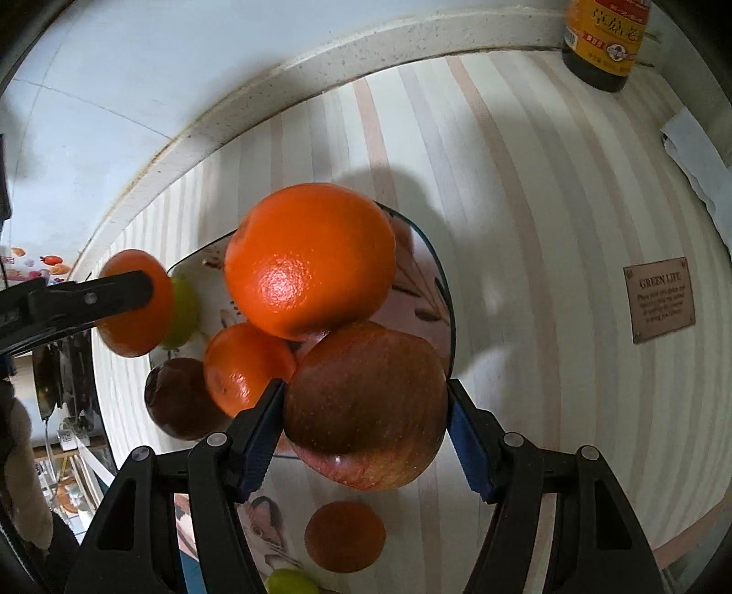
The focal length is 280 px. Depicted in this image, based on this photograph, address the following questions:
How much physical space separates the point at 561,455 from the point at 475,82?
23.8 centimetres

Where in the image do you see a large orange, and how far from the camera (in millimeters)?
(311, 261), 102 millimeters

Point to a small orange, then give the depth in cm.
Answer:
(244,365), 14.3 cm

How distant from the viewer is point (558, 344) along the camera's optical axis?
13.5cm

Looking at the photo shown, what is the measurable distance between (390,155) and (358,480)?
0.189 meters

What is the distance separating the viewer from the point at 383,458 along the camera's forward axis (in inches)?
3.20

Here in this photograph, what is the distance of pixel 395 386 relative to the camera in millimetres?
86

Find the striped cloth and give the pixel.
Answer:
(526, 229)

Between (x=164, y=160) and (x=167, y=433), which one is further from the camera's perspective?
(x=164, y=160)

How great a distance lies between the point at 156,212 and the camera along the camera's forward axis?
0.908ft

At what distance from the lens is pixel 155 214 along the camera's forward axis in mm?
277

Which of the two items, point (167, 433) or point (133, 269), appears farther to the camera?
point (167, 433)

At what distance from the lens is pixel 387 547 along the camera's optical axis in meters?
0.163

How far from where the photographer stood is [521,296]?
0.472ft

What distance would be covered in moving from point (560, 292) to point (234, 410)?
0.201 meters

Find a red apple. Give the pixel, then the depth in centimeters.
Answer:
(366, 406), 8.4 centimeters

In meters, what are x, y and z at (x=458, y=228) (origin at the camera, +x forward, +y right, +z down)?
(0.157, 0.057, -0.048)

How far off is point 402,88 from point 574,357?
0.742ft

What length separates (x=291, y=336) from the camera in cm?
12.1

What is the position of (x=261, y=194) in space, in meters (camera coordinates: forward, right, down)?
(0.210, -0.085, -0.095)

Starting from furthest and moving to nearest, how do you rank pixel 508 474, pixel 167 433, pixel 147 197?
pixel 147 197 > pixel 167 433 > pixel 508 474

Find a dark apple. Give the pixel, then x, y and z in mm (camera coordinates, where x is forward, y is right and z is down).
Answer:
(175, 397), at (154, -127, 59)
